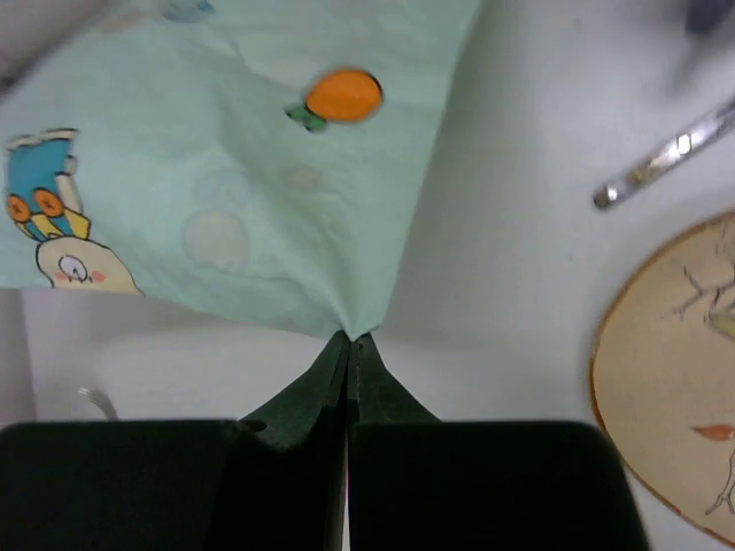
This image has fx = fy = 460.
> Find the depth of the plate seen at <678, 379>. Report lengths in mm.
approx. 274 millimetres
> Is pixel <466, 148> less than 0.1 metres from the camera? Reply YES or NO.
NO
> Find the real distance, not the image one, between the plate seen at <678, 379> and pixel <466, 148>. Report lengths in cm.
approx. 20.1 centimetres
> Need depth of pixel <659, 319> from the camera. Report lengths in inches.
approx. 10.8 inches
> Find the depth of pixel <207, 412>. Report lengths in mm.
approx. 497 millimetres
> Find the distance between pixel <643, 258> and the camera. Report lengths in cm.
approx. 27.6 centimetres
